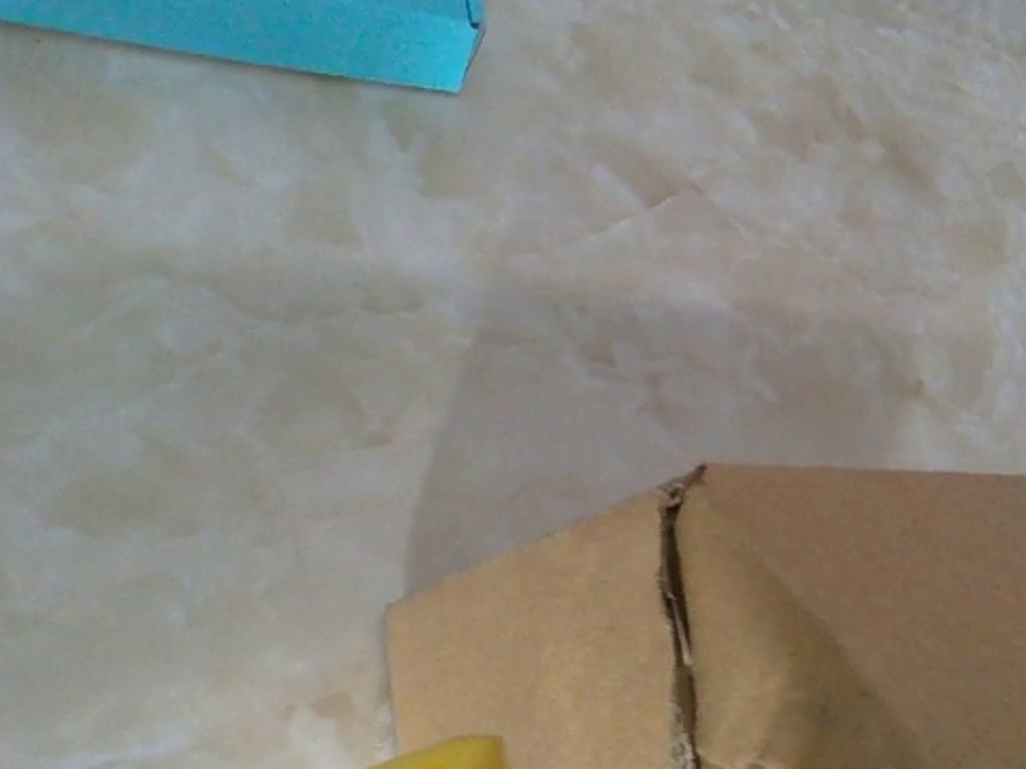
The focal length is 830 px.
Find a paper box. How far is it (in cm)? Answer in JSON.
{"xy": [372, 26], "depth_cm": 26.1}
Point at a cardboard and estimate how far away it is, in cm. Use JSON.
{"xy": [759, 667], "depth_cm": 8.3}
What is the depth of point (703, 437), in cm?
29.9
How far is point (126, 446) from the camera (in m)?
0.211
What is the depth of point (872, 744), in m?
0.074
